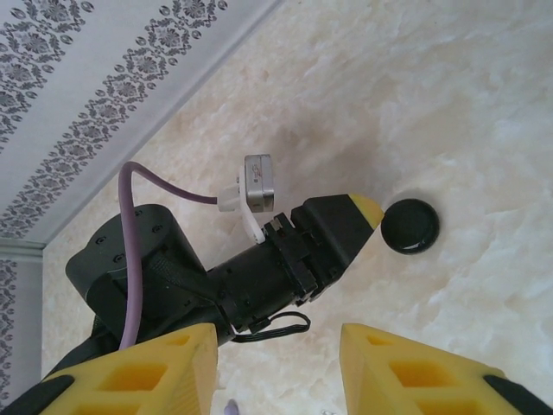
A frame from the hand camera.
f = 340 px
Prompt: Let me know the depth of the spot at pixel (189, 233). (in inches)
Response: 19.6

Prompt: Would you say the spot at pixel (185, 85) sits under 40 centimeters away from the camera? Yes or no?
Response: no

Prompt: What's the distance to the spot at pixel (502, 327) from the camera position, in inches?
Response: 9.9

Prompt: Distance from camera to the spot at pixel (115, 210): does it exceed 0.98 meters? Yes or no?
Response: no

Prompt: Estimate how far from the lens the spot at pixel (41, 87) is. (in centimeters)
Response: 51.8

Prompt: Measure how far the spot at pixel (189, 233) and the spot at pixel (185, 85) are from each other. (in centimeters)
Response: 26.5

